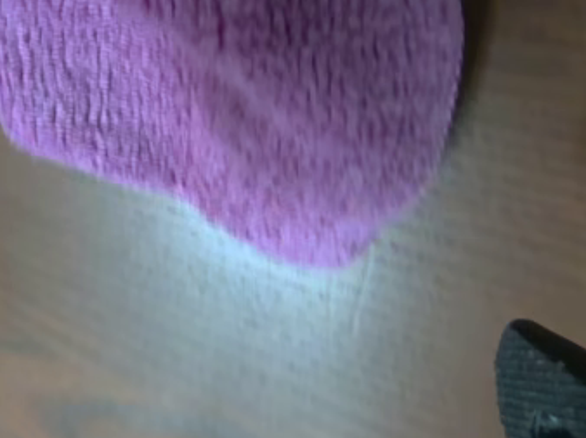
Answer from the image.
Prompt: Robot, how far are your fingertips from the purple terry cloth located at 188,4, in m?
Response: Around 0.067 meters to the purple terry cloth located at 188,4.

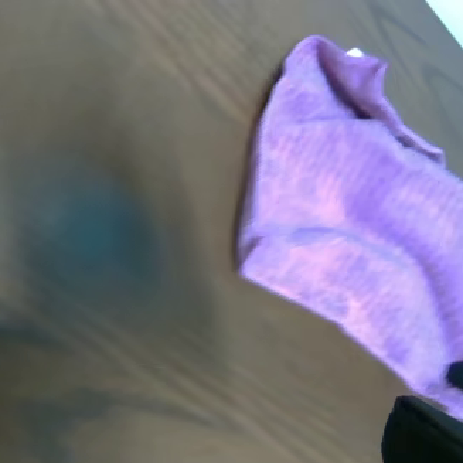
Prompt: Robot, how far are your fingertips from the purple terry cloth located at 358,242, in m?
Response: Around 0.270 meters to the purple terry cloth located at 358,242.

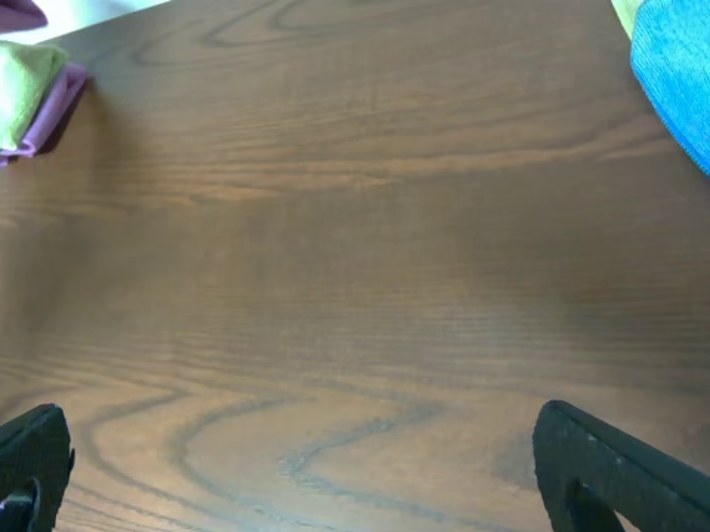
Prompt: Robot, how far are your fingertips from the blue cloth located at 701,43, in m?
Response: Around 0.416 meters to the blue cloth located at 701,43.

